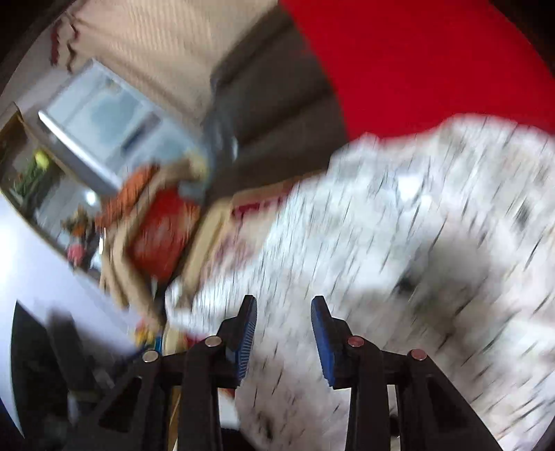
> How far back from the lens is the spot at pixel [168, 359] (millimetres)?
Roughly 70 mm
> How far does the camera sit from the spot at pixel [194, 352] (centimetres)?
Roughly 7.1 cm
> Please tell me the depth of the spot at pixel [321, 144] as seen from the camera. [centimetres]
Roughly 39.0 cm
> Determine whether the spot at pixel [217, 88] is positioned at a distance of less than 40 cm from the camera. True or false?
False
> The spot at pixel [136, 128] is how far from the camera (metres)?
Roughly 0.839 m
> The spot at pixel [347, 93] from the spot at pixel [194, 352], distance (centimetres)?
Roughly 40.9 cm
